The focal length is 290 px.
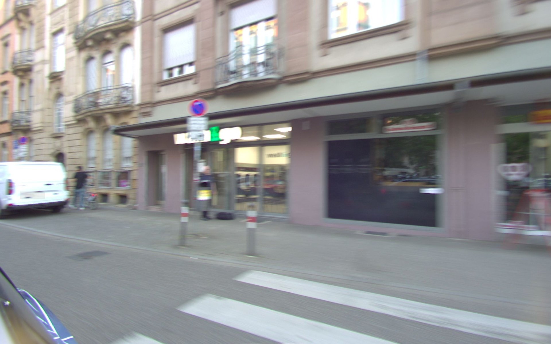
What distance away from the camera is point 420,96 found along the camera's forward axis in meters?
6.13

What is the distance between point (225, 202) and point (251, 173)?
4.22 metres

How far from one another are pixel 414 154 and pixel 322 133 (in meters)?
6.97

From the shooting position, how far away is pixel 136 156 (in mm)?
11969

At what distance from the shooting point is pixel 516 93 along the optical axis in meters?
5.80

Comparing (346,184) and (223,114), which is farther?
(223,114)

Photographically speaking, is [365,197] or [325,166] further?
[325,166]

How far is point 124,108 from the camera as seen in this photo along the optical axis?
477 inches

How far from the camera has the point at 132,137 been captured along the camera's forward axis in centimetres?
1164

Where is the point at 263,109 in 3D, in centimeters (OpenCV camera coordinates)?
(-20, -158, 759)

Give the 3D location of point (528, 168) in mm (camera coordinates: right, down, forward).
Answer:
(5586, -51, 6210)

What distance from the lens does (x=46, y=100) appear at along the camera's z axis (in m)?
16.4

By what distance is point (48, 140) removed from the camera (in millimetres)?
16346

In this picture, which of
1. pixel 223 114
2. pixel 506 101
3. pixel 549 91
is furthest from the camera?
pixel 223 114

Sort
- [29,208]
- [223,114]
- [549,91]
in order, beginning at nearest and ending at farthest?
[549,91] < [223,114] < [29,208]

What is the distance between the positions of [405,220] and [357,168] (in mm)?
1656

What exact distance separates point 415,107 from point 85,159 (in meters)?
15.0

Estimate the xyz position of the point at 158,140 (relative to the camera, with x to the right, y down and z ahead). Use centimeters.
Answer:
(-442, -117, 1123)

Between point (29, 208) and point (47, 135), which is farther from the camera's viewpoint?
point (47, 135)

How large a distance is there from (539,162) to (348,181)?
393 centimetres

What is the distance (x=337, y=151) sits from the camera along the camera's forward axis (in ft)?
25.0

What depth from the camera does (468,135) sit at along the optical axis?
6176mm

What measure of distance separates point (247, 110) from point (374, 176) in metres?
3.69
